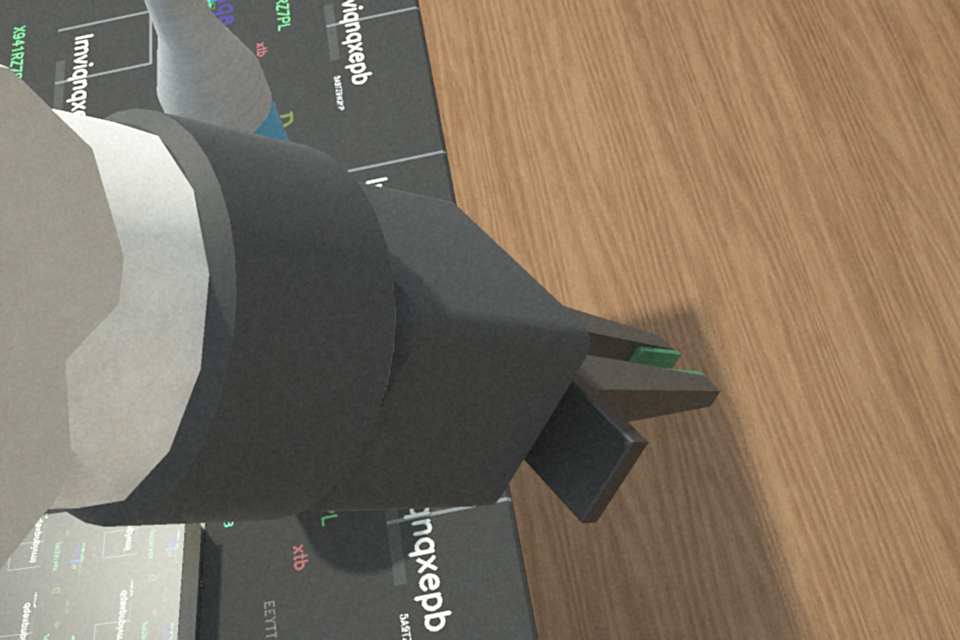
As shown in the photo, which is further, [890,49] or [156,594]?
[890,49]

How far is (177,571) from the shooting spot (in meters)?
0.67

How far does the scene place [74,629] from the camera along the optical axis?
25.86 inches

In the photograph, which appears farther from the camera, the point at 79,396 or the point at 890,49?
the point at 890,49

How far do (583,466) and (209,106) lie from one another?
0.49 metres

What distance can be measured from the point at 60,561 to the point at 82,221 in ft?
1.80

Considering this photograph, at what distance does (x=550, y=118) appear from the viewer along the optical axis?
1.74 meters

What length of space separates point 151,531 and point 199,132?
504 mm

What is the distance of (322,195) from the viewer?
8.84 inches

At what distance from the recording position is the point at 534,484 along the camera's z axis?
1428mm

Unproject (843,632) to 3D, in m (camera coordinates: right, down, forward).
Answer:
(0.364, 0.313, 1.286)

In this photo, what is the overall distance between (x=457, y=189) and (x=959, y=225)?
0.63 m

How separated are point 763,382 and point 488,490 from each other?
1229 mm

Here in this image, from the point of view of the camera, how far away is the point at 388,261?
22.8cm

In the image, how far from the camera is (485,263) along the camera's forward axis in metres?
0.27

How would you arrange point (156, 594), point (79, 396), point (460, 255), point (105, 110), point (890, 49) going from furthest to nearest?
1. point (890, 49)
2. point (105, 110)
3. point (156, 594)
4. point (460, 255)
5. point (79, 396)

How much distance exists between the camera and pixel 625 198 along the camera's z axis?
5.396 feet

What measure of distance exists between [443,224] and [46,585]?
0.48 m

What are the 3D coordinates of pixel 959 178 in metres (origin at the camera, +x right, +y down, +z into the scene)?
(0.594, -0.175, 1.591)

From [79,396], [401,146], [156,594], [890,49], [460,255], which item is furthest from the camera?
[890,49]

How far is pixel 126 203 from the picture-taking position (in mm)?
196

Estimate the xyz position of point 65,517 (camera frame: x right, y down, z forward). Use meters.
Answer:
(-0.224, 0.107, 0.696)

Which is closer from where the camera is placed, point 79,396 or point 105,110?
point 79,396
